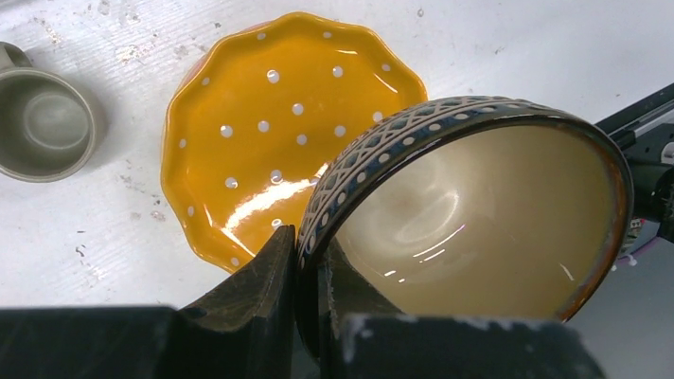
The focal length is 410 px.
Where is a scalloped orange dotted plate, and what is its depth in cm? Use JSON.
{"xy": [299, 80], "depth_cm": 28.3}
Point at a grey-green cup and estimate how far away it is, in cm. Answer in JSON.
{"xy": [34, 116], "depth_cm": 27.4}
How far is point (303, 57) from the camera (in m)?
0.280
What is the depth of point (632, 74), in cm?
44.8
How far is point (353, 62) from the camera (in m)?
0.288
